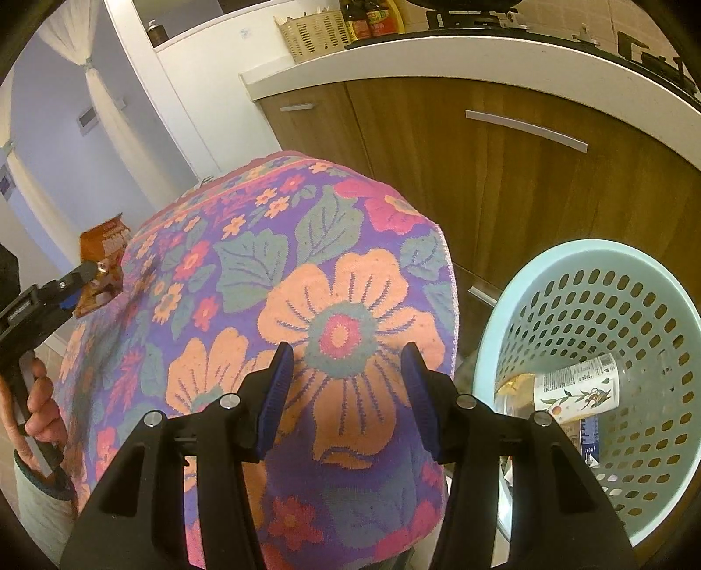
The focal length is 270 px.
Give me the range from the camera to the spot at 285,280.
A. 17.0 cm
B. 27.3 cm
A
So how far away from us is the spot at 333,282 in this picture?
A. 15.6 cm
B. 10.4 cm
A
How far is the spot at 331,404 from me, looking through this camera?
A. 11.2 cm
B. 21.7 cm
A
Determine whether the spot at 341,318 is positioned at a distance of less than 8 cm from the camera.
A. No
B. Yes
A
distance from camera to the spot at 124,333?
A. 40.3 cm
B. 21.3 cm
B
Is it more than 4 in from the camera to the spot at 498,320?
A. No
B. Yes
B
